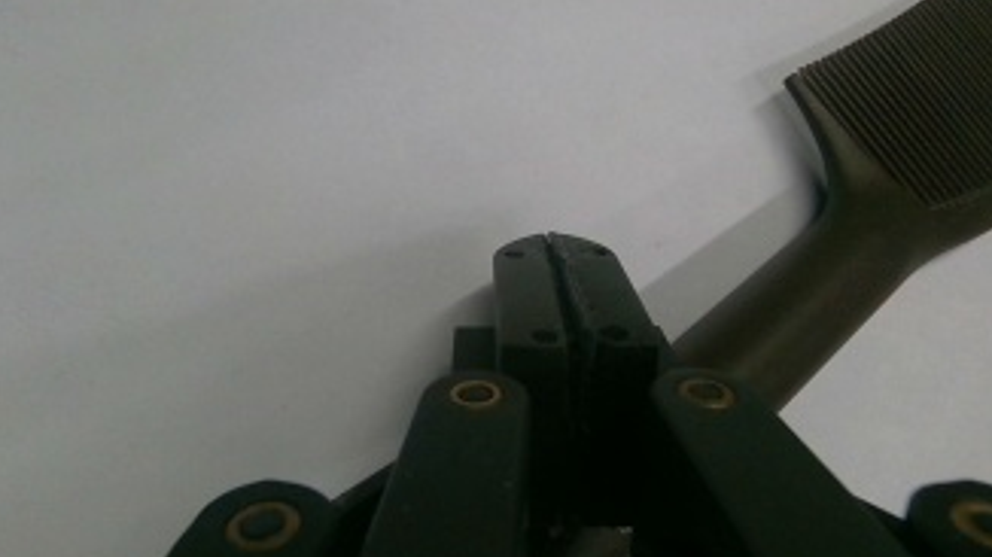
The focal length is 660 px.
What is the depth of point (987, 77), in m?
0.16
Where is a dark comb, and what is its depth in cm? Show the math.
Pixel: (953, 108)
Edge pixels: (794, 75), (938, 252)
Apparent size = sqrt((938 - 794)^2 + (252 - 75)^2) = 228 px
Physical size ≈ 4.9 cm
Depth = focal length * physical size / apparent size = 660 * 4.9 / 228 = 14.2 cm
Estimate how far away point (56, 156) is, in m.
0.10
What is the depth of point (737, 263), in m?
0.13
